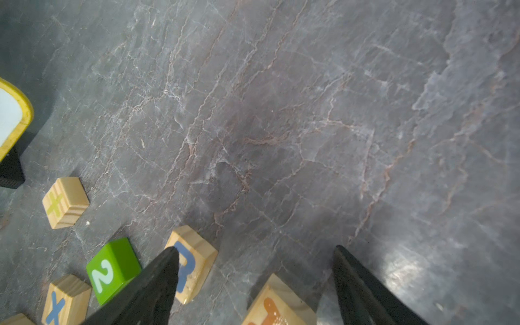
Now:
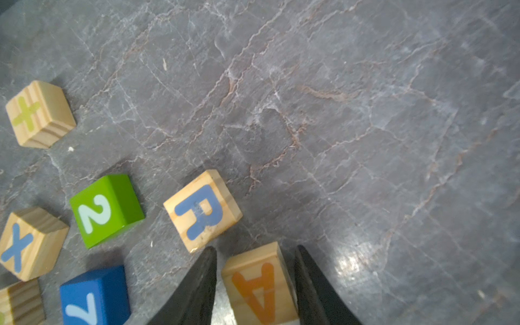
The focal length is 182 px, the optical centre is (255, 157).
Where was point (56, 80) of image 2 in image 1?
[74, 171]
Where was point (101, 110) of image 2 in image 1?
[104, 188]
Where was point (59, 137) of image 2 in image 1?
[79, 215]
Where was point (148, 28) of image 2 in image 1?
[129, 118]
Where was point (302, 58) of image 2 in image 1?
[239, 115]
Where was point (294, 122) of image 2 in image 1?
[241, 170]
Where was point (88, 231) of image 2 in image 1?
[99, 291]
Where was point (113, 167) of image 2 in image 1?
[117, 232]
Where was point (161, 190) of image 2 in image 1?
[151, 246]
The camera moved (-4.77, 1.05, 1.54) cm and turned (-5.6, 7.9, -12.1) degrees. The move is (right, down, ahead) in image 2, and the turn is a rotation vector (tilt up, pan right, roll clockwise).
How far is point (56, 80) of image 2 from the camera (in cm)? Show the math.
Same point in image 1: (74, 171)
Lens distortion: small
Without the rotation = (74, 171) rotated by (5.6, -7.9, 12.1) degrees = (17, 106)
Shift in x = 17 - 56 = -39 px
Pixels from centre = 17 - 255 = -238 px
Depth = (focal length * move right - pixels from centre * move ahead) / shift = (182 * (-4.77) - (-238) * 1.54) / (-39) = (-868.14 - (-366.52)) / (-39) = -501.62 / (-39) = 12.9 cm
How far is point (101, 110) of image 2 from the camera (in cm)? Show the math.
Same point in image 1: (104, 188)
Lens distortion: small
Without the rotation = (104, 188) rotated by (5.6, -7.9, 12.1) degrees = (55, 134)
Shift in x = 55 - 101 = -46 px
Pixels from centre = 55 - 255 = -200 px
Depth = (focal length * move right - pixels from centre * move ahead) / shift = (182 * (-4.77) - (-200) * 1.54) / (-46) = (-868.14 - (-308)) / (-46) = -560.14 / (-46) = 12.2 cm
